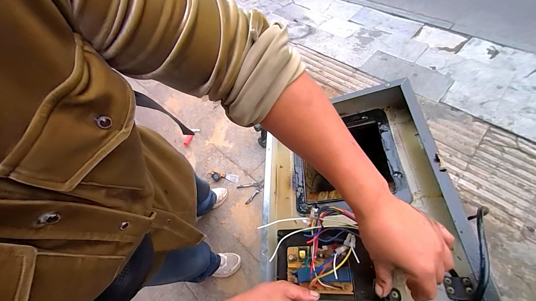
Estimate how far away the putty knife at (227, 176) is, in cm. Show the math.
Edges: (208, 174), (239, 180)
Actual size parallel to the image plane ≈ 18.6 cm
Size in the image = √((239 − 208)² + (180 − 174)²) = 32 px
Focal length ≈ 230 px
Distance = focal length × actual size ÷ size in the image = 230 × 18.6 ÷ 32 = 133.7 cm
